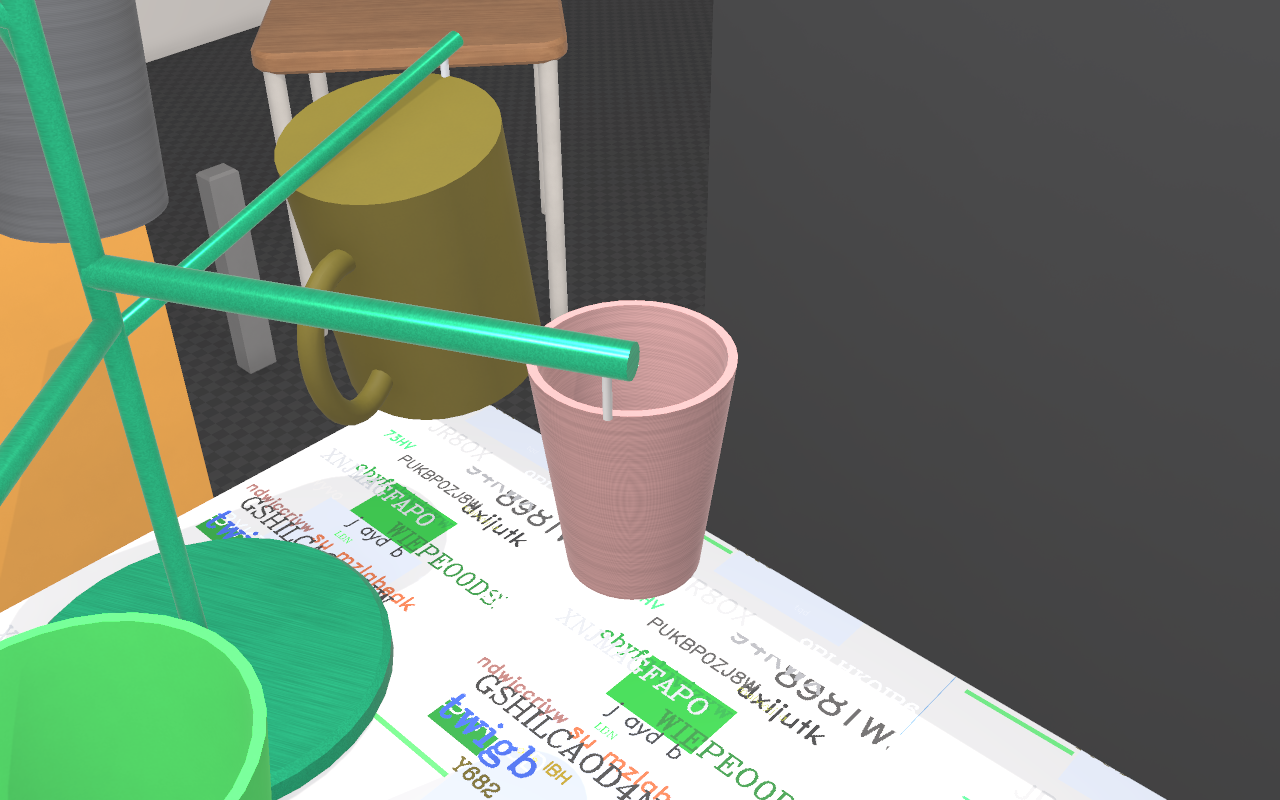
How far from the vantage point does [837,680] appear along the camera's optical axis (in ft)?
1.705

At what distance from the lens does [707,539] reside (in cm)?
59.0

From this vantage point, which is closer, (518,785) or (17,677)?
(17,677)

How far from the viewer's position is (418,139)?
481 mm

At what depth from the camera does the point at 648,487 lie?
1.303ft

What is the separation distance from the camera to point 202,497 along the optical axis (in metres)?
1.050

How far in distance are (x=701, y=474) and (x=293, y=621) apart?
0.698ft

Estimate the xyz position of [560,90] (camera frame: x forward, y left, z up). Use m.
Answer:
(2.864, 0.176, 0.684)

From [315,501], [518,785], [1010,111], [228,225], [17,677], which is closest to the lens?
[17,677]

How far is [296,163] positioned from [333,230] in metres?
0.027

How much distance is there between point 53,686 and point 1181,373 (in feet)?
1.783

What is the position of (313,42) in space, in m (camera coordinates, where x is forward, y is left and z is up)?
(1.806, 0.455, 0.498)

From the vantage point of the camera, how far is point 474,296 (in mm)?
498

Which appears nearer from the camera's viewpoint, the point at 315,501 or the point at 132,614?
the point at 132,614

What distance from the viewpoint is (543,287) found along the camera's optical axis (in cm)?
216.2

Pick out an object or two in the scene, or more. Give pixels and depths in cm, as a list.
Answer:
- cup [637, 458]: 38.8 cm

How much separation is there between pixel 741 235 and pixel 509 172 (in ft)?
1.163

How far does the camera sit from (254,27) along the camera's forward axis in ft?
10.522
